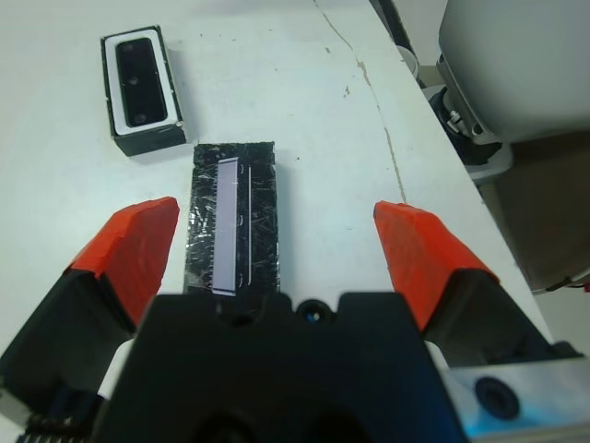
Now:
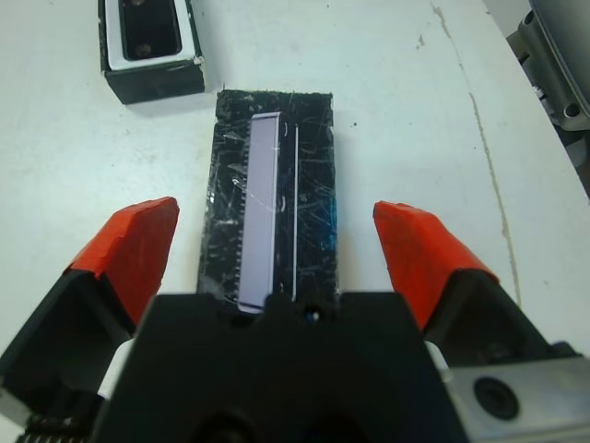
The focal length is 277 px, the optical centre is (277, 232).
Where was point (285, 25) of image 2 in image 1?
[244, 87]
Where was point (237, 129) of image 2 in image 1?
[208, 171]
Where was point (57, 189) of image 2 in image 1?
[81, 221]
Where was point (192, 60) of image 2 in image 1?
[175, 124]
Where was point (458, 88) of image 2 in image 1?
[375, 124]
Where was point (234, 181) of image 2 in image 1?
[207, 207]
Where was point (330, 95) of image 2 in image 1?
[272, 142]
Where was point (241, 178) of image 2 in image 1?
[212, 205]
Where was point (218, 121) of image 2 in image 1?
[195, 166]
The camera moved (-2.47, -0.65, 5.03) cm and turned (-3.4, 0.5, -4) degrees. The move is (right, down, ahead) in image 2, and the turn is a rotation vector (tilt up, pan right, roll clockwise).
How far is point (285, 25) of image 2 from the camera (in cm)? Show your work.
Match in image 1: (244, 87)
Lens distortion: small
With the camera's turn undone = (244, 87) rotated by (3.4, -0.5, 4) degrees = (252, 63)
Parallax in y = 63 - 25 = 38 px
Pixels from centre = 63 - 232 = -169 px
Depth = (focal length × move down - pixels from centre × move ahead) / parallax = (277 × (-0.65) - (-169) × 5.03) / 38 = (-180.05 - (-850.07)) / 38 = 670.02 / 38 = 17.6 cm
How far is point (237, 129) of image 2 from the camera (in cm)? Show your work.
Match in image 1: (208, 171)
Lens distortion: small
With the camera's turn undone = (208, 171) rotated by (3.4, -0.5, 4) degrees = (209, 149)
Parallax in x = 209 - 237 = -28 px
Pixels from centre = 209 - 277 = -68 px
Depth = (focal length × move right - pixels from centre × move ahead) / parallax = (277 × (-2.47) - (-68) × 5.03) / (-28) = (-684.19 - (-342.04)) / (-28) = -342.15 / (-28) = 12.2 cm
